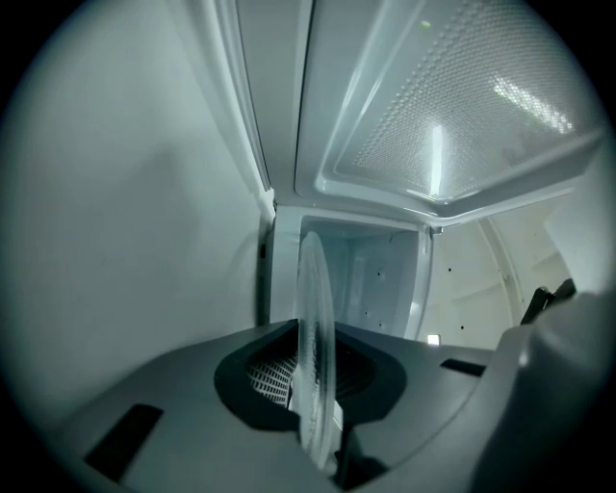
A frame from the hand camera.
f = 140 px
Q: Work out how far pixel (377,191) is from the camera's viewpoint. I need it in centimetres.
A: 11.9
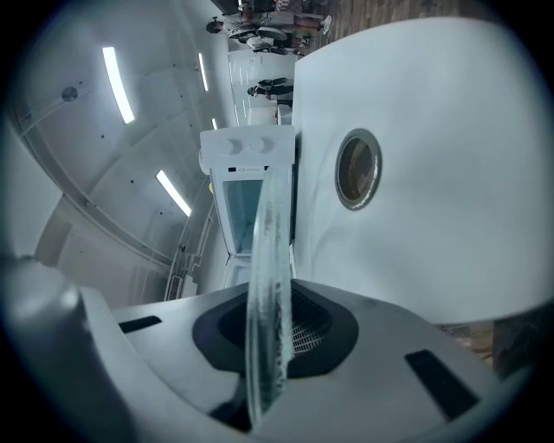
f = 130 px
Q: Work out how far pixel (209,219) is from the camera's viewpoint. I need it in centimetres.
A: 346.5
